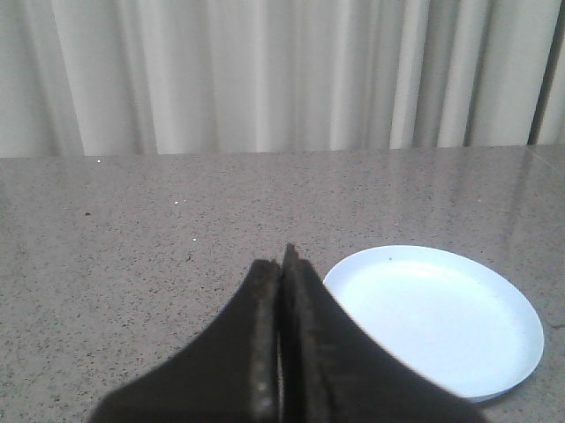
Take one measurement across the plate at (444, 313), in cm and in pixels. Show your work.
Physical size ≈ 18.2 cm
Opposite edges: (357, 253), (529, 373)
Size in pixels = √((529 - 357)² + (373 - 253)²) = 210 px
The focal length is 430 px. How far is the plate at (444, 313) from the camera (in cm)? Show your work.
Distance = focal length × physical size / size in pixels = 430 × 18.2 / 210 = 37.3 cm
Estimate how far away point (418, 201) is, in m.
0.596
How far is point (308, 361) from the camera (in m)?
0.074
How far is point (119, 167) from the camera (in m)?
0.714
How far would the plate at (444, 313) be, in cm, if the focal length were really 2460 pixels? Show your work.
Distance = focal length × physical size / size in pixels = 2460 × 18.2 / 210 = 213.2 cm
